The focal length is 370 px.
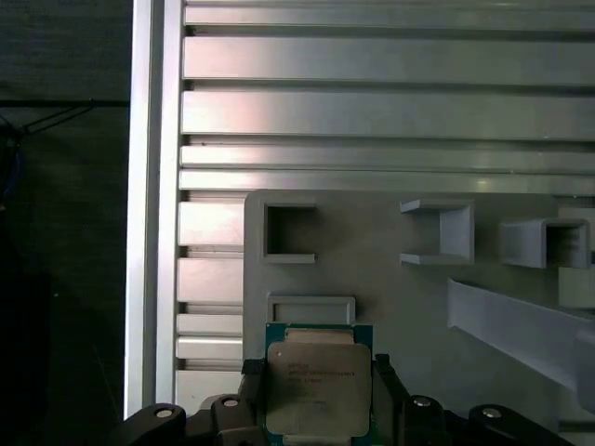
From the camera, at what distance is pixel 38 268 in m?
1.112

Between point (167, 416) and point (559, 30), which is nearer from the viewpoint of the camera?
point (167, 416)

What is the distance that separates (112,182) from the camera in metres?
1.126

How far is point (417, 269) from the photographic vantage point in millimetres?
254

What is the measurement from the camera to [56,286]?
3.639 ft

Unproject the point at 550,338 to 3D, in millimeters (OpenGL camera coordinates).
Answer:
(107, -47, -154)

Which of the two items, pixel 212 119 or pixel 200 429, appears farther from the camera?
pixel 212 119

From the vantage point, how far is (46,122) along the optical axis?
1031 millimetres

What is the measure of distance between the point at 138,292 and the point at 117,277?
95.7 centimetres

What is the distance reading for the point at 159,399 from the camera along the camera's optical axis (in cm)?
26.3

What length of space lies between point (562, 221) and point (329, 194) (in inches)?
5.59

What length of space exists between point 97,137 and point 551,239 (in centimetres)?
122.1

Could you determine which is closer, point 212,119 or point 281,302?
point 281,302

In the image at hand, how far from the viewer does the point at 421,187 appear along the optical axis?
262 mm

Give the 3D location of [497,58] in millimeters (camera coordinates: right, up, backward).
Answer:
(145, 121, -262)

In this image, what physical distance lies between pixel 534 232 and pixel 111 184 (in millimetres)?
1158

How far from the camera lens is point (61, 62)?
1144mm

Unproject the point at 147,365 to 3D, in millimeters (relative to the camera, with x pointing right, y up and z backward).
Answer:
(-106, -99, -262)

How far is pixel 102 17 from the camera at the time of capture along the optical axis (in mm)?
1148

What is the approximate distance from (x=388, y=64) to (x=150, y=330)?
256mm

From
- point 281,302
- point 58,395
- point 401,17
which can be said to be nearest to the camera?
point 281,302

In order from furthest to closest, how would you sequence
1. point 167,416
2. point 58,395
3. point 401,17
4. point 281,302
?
point 58,395, point 401,17, point 281,302, point 167,416

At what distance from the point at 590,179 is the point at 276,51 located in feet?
0.797
